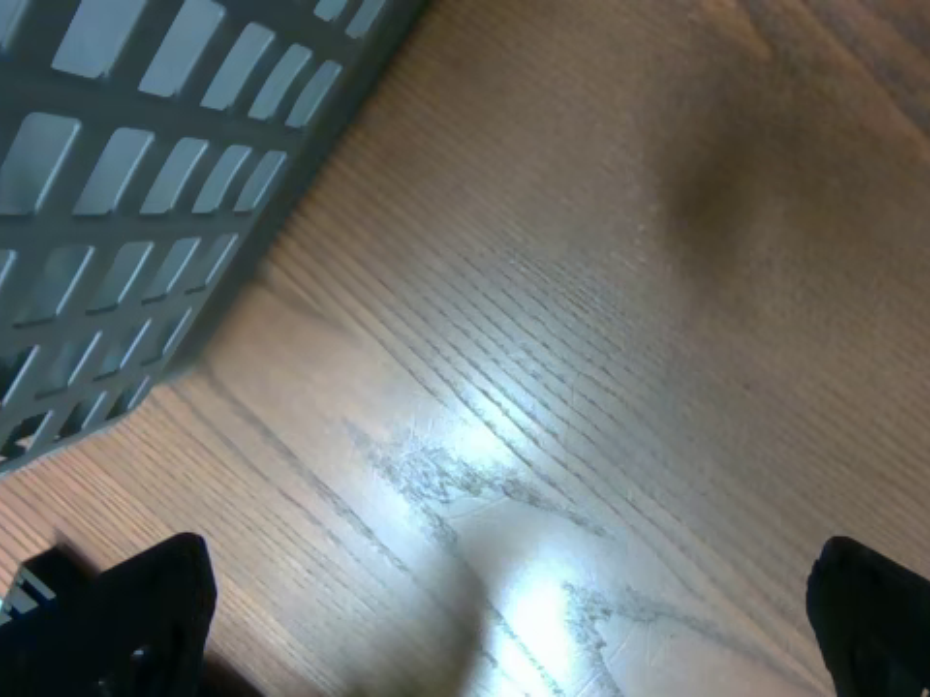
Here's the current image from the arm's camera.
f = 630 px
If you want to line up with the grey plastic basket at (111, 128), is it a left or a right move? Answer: left
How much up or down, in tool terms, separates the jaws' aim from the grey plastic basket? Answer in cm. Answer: up 5.5 cm
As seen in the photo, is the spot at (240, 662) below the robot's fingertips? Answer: yes
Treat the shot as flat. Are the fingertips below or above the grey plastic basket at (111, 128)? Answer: below
